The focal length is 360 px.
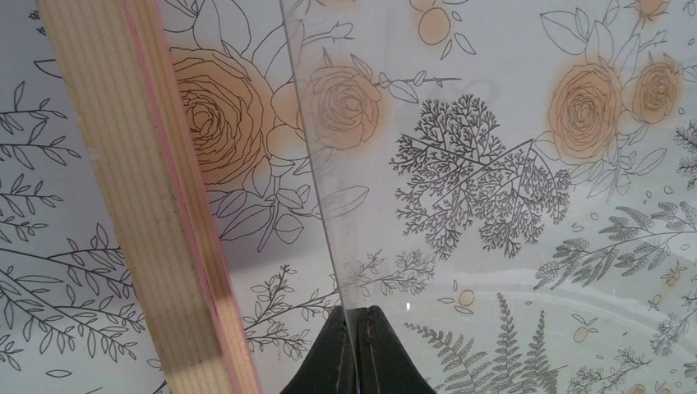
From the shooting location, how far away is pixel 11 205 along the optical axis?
0.299 feet

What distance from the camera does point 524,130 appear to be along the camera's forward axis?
13.7cm

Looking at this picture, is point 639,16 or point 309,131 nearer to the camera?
point 309,131

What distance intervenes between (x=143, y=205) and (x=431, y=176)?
0.301 ft

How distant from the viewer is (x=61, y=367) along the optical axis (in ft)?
0.333

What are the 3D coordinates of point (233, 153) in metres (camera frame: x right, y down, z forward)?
(-0.035, -0.013, 0.106)

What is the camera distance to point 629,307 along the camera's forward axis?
0.177m

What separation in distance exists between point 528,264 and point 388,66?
102mm

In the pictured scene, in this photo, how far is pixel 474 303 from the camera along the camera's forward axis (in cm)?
14.5

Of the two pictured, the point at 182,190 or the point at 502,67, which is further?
the point at 502,67

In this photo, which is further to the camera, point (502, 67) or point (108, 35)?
point (502, 67)

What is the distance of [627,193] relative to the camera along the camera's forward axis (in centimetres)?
16.2

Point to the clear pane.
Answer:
[493, 164]

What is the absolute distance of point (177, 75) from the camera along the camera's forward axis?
98mm

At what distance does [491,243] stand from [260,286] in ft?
0.297

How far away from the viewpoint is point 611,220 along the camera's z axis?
162mm

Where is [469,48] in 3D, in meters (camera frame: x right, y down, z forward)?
(0.042, -0.052, 0.124)

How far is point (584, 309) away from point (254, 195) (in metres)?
0.161
